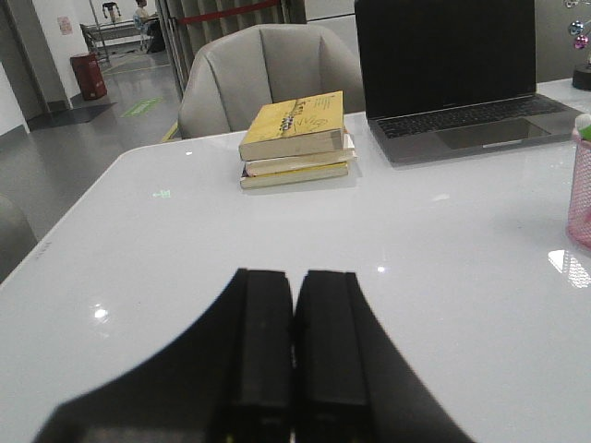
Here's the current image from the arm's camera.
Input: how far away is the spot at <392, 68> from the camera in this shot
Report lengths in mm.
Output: 791 millimeters.
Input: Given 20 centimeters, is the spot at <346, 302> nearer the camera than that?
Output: Yes
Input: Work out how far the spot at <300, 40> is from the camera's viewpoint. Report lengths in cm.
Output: Estimated at 114.3 centimeters.
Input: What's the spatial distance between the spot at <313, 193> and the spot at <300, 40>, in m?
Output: roughly 0.673 meters
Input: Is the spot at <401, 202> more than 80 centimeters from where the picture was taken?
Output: No
